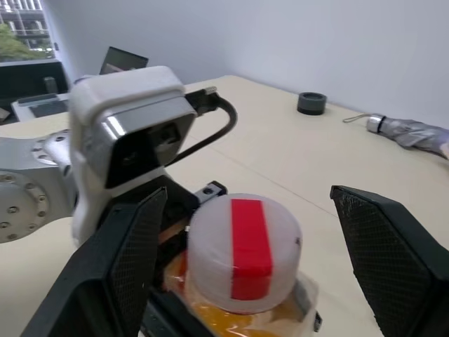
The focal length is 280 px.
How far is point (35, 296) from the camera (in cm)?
24.6
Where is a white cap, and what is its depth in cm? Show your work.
Position in the image: (245, 238)
Opposite edges: (233, 311), (252, 194)
Size in the image = sqrt((252 - 233)^2 + (311 - 194)^2) = 119 px
Actual size ≈ 4.6 cm
Distance from the camera = focal length * actual size / size in the image = 280 * 4.6 / 119 = 10.8 cm
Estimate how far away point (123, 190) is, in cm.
14.6
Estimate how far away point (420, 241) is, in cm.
6.5
